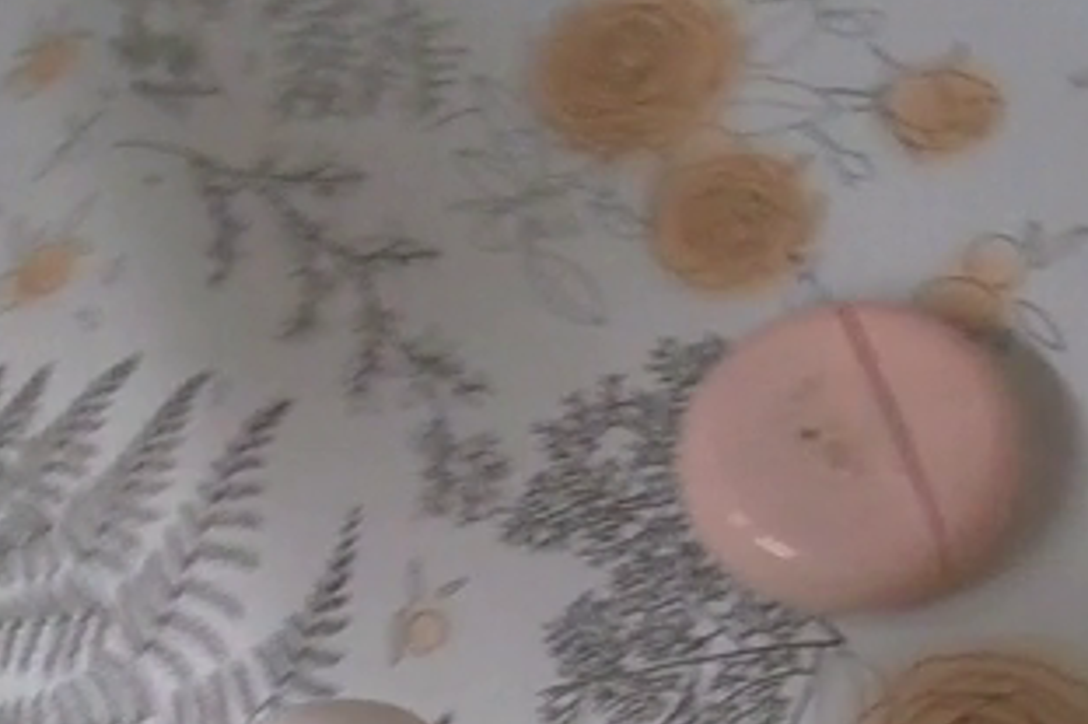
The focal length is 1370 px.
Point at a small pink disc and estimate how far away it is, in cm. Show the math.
Pixel: (855, 435)
Edge pixels: (680, 458), (1019, 458)
Size in pixels = 1019 - 680 = 339 px
Physical size ≈ 4.8 cm
Distance from the camera = focal length · physical size / size in pixels = 1370 · 4.8 / 339 = 19.4 cm
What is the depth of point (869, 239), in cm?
23.1
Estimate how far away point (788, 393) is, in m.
0.20
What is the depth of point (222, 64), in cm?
29.9
